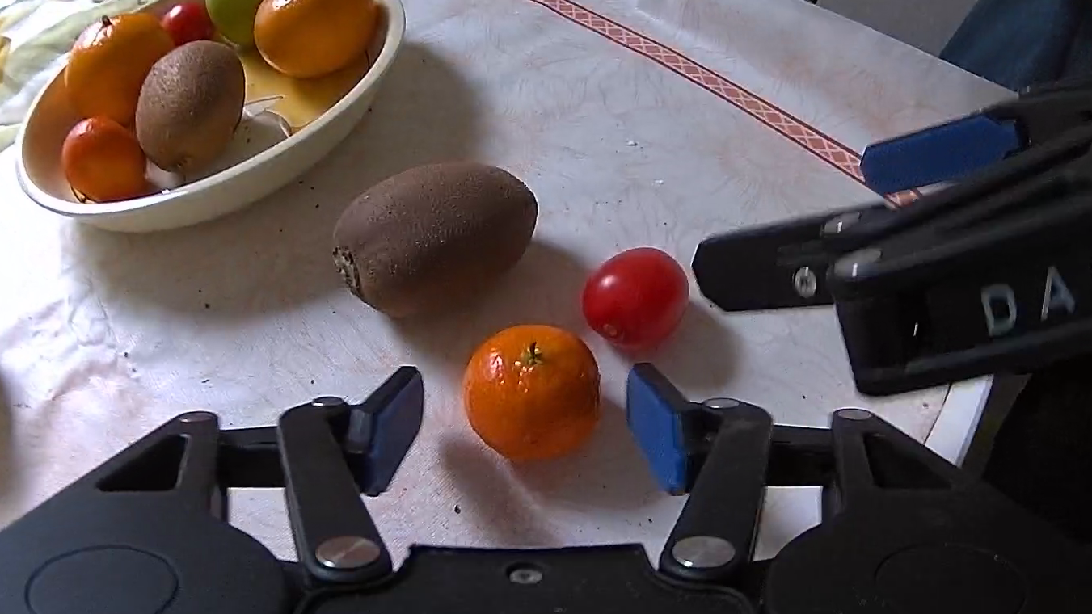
**Question:** If the camera were centred on the tomato at x=636, y=296 and should pan to centre the kiwi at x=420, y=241, which pan direction would be an error, right or left?
**Answer:** Right

**Question:** In a mirrored copy of this image, which would be further right, the kiwi or the tomato at x=636, y=296?
**Answer:** The kiwi

